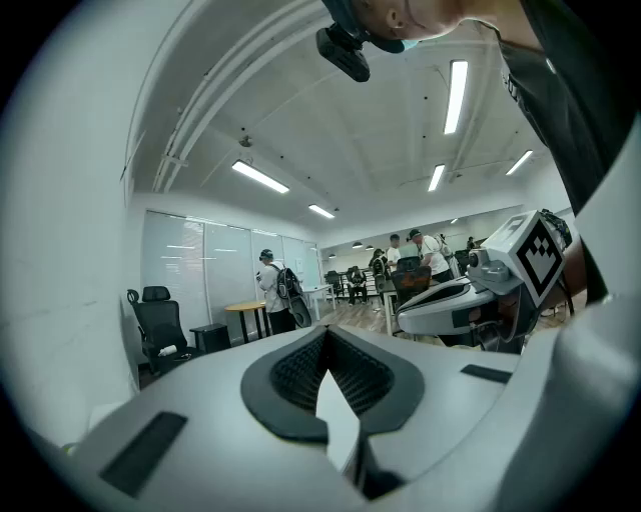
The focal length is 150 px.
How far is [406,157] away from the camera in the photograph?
9.904 feet

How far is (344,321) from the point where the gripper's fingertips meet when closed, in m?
3.288

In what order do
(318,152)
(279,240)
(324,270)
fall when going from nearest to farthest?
(318,152), (279,240), (324,270)

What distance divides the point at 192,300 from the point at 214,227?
134.0 cm

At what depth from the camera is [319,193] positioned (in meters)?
4.137

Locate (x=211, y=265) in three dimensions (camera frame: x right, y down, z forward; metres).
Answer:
(-1.923, 0.190, 2.296)

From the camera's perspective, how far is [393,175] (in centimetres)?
371.5

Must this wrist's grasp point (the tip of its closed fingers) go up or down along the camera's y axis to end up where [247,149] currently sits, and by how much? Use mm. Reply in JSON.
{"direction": "up", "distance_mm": 1885}

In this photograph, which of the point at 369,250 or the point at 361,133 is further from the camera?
the point at 369,250

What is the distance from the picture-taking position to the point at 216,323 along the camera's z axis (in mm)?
2027

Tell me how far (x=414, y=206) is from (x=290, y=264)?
13.851 ft

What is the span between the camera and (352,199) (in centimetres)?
494.3

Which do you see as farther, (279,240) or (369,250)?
(369,250)

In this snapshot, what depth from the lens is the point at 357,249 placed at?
536.2cm

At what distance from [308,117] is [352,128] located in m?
0.827

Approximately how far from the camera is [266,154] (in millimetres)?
2501

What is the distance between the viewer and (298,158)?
2906 mm

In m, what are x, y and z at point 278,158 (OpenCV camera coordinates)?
(-0.900, -2.007, 2.777)

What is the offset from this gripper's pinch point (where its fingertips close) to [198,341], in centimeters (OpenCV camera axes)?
(-132.0, 87.5, 110.3)

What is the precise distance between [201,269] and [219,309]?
0.756 metres

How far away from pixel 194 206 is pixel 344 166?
128.50 inches

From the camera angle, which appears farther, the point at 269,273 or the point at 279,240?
the point at 279,240

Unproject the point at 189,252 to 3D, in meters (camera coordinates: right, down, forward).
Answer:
(-2.136, -0.034, 1.987)

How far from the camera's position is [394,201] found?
14.927 ft

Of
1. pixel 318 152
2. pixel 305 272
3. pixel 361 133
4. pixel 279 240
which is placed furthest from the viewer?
pixel 305 272

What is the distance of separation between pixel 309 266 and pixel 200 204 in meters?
3.515

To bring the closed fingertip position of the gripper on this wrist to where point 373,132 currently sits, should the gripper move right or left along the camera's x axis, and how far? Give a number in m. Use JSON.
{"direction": "right", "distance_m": 0.976}
